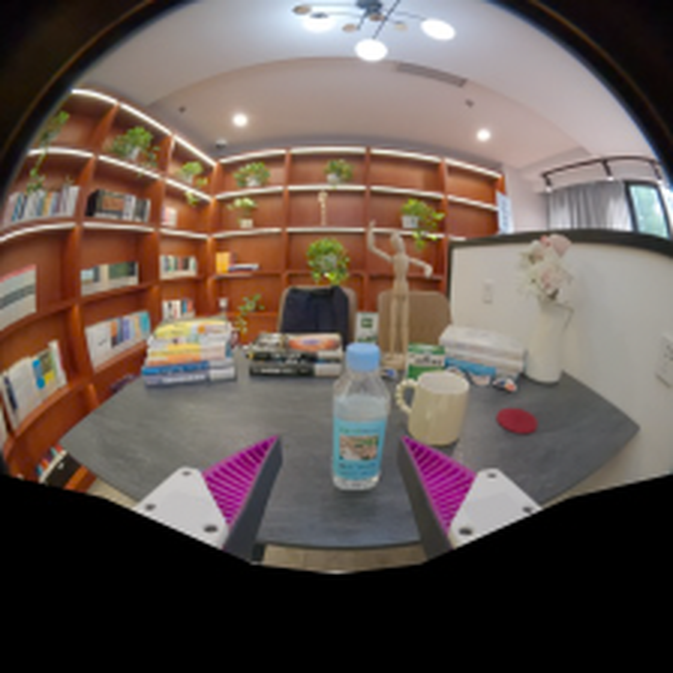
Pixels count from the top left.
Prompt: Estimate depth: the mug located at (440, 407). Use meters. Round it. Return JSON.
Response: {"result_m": 0.32}

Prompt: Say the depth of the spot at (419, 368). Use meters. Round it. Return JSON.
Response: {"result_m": 0.53}

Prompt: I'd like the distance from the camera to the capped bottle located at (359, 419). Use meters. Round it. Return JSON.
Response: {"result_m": 0.22}

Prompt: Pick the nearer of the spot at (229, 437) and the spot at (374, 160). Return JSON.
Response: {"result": "spot at (229, 437)"}

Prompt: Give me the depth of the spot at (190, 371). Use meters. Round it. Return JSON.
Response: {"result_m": 0.51}

